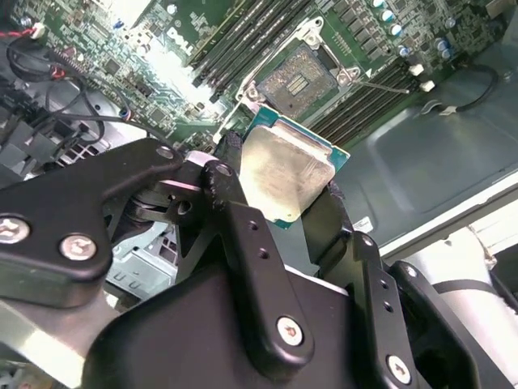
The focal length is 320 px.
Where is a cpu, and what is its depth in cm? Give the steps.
Pixel: (285, 172)
Edges: (242, 146), (320, 193)
Size in pixels = sqrt((320 - 242)^2 + (193 - 146)^2) = 91 px
Actual size: about 4.2 cm
Depth = focal length * actual size / size in pixels = 320 * 4.2 / 91 = 14.8 cm
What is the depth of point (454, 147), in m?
0.244
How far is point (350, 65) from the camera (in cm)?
29.1
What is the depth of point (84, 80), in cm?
29.5
